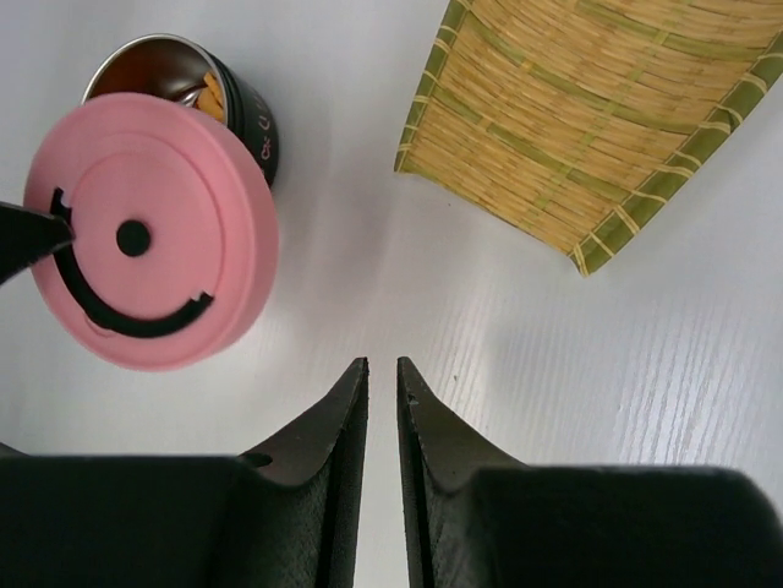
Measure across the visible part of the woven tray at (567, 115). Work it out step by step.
Physical size: about 16.1 cm
Opposite edges: (403, 137), (726, 137)
Size in pixels = 726 - 403 = 323 px
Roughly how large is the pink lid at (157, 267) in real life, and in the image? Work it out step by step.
Physical size: about 11.7 cm
Opposite edges: (136, 95), (170, 368)
Size in pixels = sqrt((170 - 136)^2 + (368 - 95)^2) = 275 px
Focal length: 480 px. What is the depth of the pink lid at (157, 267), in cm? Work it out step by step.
Distance = focal length * physical size / size in pixels = 480 * 11.7 / 275 = 20.4 cm
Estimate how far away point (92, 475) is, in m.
0.033
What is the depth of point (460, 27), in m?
0.268
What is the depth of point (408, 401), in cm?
10.4
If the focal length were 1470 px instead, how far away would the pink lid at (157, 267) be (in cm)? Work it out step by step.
Distance = focal length * physical size / size in pixels = 1470 * 11.7 / 275 = 62.5 cm
